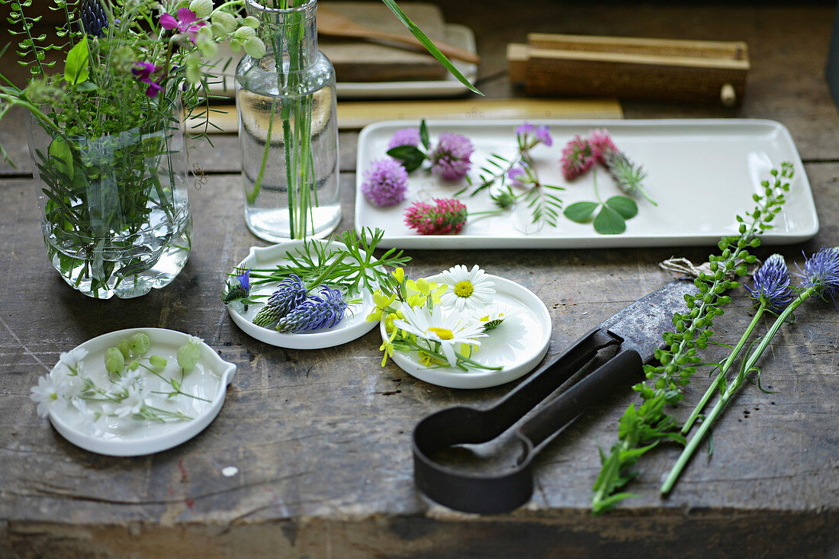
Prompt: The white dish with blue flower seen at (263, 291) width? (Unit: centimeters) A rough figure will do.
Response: 8

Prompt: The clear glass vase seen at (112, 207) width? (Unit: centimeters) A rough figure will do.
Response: 8

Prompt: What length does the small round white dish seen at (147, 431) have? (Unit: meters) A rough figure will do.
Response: 0.09

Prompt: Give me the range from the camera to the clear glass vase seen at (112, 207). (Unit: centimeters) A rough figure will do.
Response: 59

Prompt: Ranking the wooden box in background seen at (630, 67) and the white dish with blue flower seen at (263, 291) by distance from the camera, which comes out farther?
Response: wooden box in background

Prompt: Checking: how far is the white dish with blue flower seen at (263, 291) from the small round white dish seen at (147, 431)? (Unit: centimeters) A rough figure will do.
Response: 12

